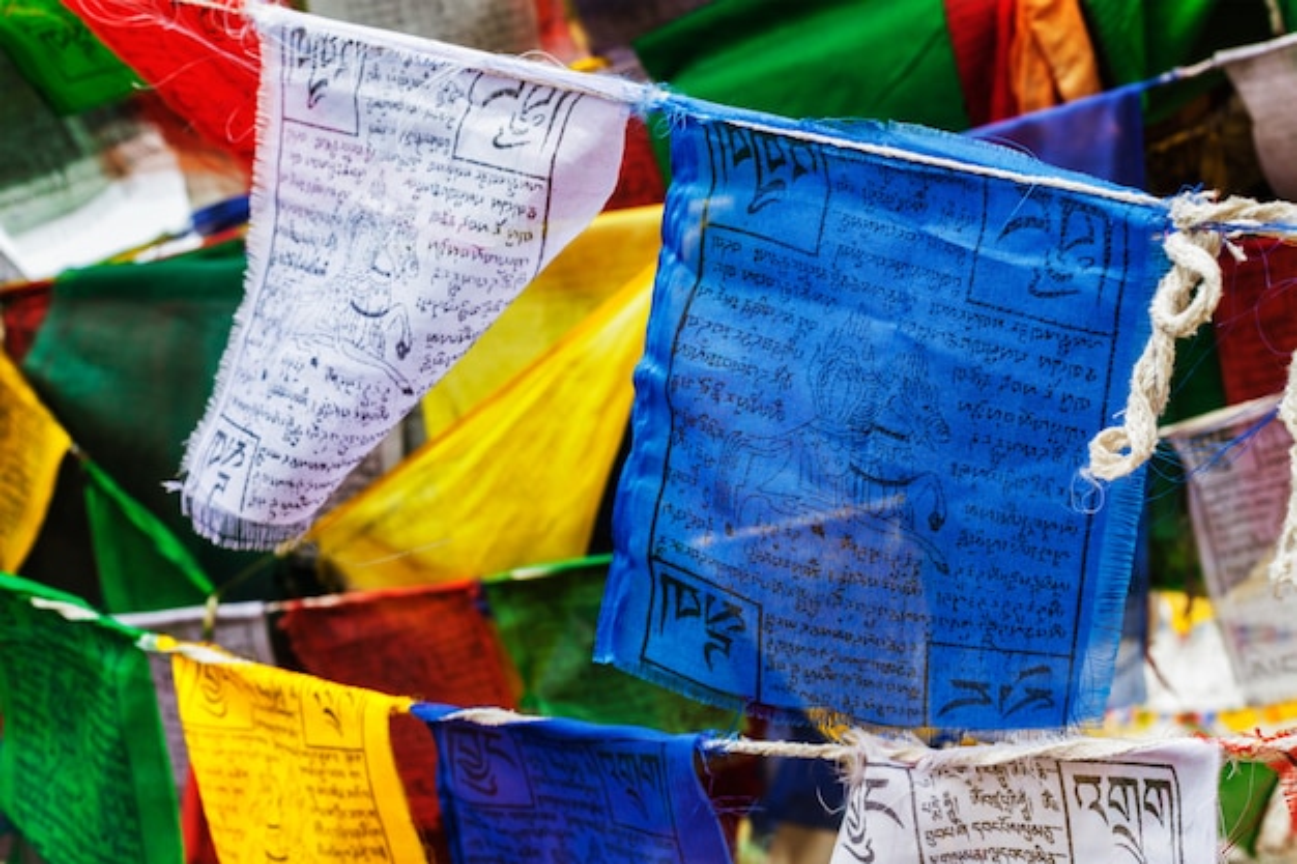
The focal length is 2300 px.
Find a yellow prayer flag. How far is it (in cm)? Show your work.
Position in the image: (502, 469)
Edges: (349, 585), (651, 291)
Size in pixels = sqrt((651 - 349)^2 + (585 - 291)^2) = 421 px
Physical size: about 23.7 cm
Distance = focal length * physical size / size in pixels = 2300 * 23.7 / 421 = 129.5 cm
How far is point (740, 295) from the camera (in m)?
0.959
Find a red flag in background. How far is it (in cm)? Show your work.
Position in the image: (405, 664)
Edges: (340, 595), (440, 819)
Size in pixels = sqrt((440 - 340)^2 + (819 - 595)^2) = 245 px
Physical size: about 14.1 cm
Distance = focal length * physical size / size in pixels = 2300 * 14.1 / 245 = 132.4 cm
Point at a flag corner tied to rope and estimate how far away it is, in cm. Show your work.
Position in the image: (883, 429)
Edges: (852, 715), (908, 131)
Size in pixels = sqrt((908 - 852)^2 + (715 - 131)^2) = 587 px
Physical size: about 24.4 cm
Distance = focal length * physical size / size in pixels = 2300 * 24.4 / 587 = 95.6 cm
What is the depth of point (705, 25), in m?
1.274
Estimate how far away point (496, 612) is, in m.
1.312
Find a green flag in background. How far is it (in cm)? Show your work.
Position in the image: (141, 376)
Edges: (133, 264), (216, 583)
Size in pixels = sqrt((216 - 133)^2 + (583 - 264)^2) = 330 px
Physical size: about 19.9 cm
Distance = focal length * physical size / size in pixels = 2300 * 19.9 / 330 = 138.7 cm
